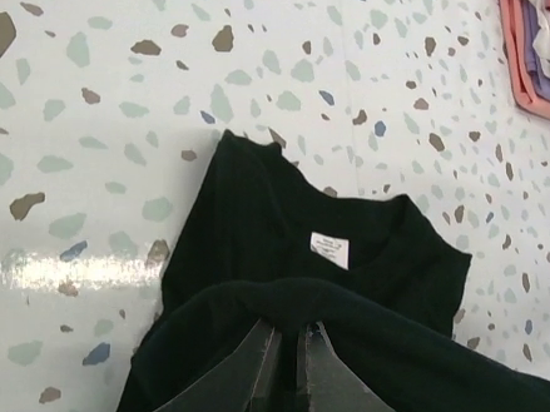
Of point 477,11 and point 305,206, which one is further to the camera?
point 477,11

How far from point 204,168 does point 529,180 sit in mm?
379

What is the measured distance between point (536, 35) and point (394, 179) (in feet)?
0.878

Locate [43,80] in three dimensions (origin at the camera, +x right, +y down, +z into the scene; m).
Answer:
(-0.130, -0.070, 0.291)

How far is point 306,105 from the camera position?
1.257 feet

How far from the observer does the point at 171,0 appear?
34.6 cm

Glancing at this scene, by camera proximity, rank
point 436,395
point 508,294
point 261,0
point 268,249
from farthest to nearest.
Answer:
point 508,294
point 261,0
point 268,249
point 436,395

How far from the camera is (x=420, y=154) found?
437 mm

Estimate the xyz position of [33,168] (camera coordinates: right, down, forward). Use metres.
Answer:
(-0.130, -0.020, 0.276)

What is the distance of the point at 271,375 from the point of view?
94mm

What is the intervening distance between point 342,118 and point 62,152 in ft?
0.694

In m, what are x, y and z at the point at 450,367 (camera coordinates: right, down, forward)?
(0.058, 0.054, 0.155)

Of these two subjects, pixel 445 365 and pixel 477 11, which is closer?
pixel 445 365

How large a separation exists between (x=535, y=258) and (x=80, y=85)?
452mm

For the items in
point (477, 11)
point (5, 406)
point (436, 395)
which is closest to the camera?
point (436, 395)

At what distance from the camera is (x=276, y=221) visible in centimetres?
33.2

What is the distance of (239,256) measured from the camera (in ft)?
1.010

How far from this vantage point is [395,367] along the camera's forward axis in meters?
0.153

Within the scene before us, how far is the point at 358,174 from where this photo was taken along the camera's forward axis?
39.4 centimetres

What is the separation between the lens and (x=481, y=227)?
459mm

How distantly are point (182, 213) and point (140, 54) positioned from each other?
0.105 m

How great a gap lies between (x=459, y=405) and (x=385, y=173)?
27.3cm

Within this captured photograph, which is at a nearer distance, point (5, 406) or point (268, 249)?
point (5, 406)
